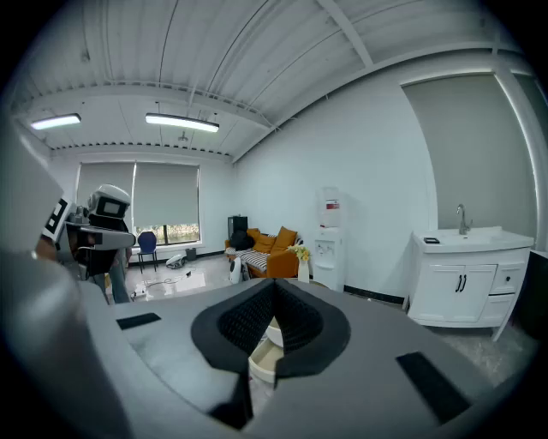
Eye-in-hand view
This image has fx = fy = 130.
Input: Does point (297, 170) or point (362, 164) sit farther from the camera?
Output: point (297, 170)
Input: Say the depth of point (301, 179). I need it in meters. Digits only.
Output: 1.92
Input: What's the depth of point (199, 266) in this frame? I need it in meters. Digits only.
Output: 2.51
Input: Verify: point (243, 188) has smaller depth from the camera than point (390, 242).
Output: no
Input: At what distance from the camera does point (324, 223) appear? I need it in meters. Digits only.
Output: 1.39
